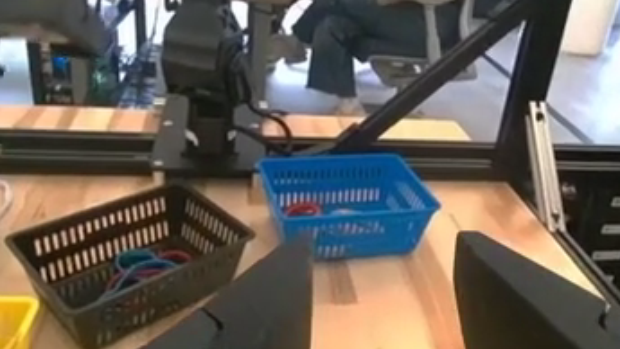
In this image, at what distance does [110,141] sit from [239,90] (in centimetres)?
17.6

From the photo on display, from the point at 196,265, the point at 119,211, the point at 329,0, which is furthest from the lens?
the point at 329,0

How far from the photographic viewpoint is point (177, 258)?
524mm

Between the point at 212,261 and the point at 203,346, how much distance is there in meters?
0.408

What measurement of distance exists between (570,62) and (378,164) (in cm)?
405.4

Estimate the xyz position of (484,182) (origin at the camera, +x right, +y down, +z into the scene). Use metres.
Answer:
(0.214, 0.010, 0.705)

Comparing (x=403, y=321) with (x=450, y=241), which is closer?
(x=403, y=321)

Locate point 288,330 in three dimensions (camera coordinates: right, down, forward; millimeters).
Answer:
(-3, 21, 78)

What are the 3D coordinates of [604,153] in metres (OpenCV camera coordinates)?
(0.396, -0.028, 0.761)

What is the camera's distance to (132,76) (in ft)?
8.885

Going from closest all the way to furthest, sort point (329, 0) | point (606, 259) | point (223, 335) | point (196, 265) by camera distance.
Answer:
point (223, 335) < point (196, 265) < point (606, 259) < point (329, 0)

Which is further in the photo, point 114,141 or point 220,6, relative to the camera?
point 114,141

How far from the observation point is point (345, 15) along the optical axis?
7.319 ft

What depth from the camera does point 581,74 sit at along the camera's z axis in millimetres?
3900

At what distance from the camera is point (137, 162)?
0.651 m

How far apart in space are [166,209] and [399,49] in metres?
1.879

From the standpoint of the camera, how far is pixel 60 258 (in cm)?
47.6

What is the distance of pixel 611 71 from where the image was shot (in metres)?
4.047

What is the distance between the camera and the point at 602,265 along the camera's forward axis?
2.570 feet

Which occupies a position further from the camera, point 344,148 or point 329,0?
point 329,0

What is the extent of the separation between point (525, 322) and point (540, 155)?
62.2cm

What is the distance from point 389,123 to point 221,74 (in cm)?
19.9

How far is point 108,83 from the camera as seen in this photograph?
2.392 m
